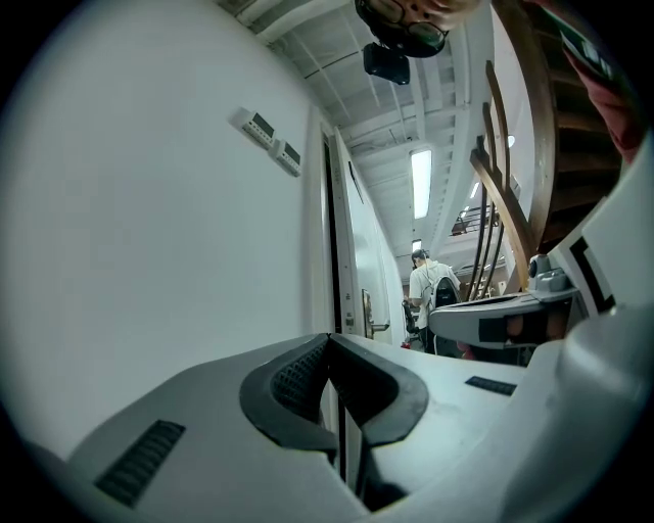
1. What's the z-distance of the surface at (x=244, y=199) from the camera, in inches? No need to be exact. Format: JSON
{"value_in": 10}
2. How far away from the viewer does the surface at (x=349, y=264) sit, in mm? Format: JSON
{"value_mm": 505}
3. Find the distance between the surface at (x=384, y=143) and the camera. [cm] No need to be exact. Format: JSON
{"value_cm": 124}
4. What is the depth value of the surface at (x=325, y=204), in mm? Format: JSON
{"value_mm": 466}
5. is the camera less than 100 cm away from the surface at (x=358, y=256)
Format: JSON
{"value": true}
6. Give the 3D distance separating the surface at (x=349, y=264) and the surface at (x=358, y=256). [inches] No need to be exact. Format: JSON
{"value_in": 2}
